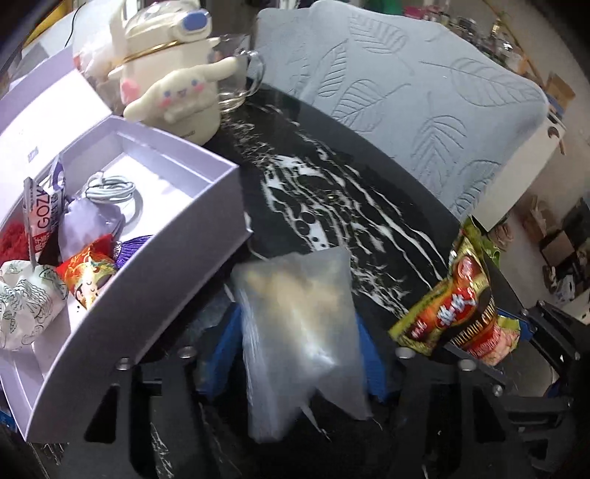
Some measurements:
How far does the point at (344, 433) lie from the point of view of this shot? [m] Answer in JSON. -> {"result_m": 0.090}
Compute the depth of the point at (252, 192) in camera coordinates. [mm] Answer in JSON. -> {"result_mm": 174}
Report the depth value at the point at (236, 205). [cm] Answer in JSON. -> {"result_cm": 12.2}
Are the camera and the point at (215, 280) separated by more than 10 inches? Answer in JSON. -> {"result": false}
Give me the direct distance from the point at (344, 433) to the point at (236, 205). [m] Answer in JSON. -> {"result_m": 0.142}
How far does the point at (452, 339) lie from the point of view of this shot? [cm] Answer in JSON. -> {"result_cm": 8.9}
